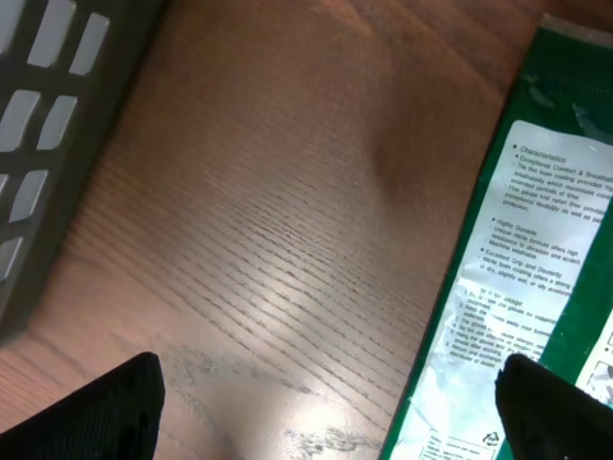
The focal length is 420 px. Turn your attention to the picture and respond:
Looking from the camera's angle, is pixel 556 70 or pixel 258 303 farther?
pixel 258 303

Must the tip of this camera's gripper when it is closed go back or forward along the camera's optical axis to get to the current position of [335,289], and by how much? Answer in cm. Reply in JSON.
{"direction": "forward", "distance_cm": 12.7}

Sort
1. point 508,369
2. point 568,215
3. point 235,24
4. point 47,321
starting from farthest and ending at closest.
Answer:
point 47,321 → point 235,24 → point 568,215 → point 508,369

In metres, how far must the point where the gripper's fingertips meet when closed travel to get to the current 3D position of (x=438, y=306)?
0.127

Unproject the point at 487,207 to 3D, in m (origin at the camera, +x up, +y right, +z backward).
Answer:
(0.011, 0.086, -0.193)

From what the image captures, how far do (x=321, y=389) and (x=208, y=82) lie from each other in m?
0.178

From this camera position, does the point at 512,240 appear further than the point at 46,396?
No

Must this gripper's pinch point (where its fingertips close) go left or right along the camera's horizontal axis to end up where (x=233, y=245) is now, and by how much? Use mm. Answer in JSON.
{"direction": "left", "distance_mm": 44}

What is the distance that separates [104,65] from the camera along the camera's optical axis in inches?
7.44

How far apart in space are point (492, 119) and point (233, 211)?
0.458ft

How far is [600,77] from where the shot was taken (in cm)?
17.7

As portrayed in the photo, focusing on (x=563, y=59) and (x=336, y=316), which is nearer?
(x=563, y=59)

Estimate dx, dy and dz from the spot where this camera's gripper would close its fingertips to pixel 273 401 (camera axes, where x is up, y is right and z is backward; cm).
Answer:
(-6.5, -2.2, -14.5)

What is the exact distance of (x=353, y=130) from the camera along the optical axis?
208 millimetres

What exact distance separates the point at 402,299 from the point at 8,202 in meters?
0.185

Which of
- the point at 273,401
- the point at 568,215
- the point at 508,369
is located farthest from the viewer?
the point at 273,401

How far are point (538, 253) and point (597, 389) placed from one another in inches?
2.77

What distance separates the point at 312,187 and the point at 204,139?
0.063m

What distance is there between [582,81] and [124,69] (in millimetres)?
218

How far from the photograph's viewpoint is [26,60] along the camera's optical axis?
146mm

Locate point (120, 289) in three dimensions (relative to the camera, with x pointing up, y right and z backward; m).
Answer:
(-0.035, -0.110, -0.250)

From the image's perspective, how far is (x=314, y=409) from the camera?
236 mm

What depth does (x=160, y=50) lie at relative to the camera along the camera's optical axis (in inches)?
8.76

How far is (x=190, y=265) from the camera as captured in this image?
238 mm

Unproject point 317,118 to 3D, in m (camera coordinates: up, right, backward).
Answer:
(0.057, 0.006, -0.211)

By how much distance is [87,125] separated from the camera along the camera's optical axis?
8.05 inches

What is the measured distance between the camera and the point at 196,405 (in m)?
0.252
